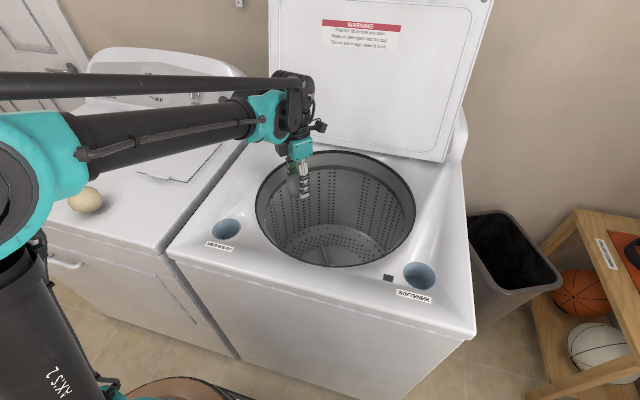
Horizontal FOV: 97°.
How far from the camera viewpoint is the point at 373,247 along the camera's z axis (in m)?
1.19

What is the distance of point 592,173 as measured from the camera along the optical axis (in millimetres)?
1056

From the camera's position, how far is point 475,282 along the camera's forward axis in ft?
3.67

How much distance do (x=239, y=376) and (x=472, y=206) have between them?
51.95 inches

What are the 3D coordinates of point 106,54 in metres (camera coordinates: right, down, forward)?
(-0.806, -0.549, 1.073)

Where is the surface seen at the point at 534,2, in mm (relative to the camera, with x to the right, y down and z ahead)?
(584, -538, 774)

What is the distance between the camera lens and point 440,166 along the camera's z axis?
87.8 cm

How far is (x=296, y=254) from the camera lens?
1.19 m

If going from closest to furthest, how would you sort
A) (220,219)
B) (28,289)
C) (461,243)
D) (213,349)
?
1. (28,289)
2. (461,243)
3. (220,219)
4. (213,349)

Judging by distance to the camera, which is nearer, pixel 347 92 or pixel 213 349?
pixel 347 92

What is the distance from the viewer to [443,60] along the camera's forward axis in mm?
740

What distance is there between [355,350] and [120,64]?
128.8 cm

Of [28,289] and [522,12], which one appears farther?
[522,12]

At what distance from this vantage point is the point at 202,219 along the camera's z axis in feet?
2.40

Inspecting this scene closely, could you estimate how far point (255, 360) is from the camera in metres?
1.24

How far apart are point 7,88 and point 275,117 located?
343 millimetres

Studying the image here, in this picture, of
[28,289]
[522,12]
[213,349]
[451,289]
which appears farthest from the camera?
[213,349]

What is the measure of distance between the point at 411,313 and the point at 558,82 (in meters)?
0.88

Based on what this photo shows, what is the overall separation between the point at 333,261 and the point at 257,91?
81.4 centimetres

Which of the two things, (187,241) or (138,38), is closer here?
(187,241)

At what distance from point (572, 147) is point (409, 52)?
2.423 feet

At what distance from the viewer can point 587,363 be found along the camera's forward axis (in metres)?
1.05

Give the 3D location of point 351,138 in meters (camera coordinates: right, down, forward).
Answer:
(0.100, -0.195, 0.901)
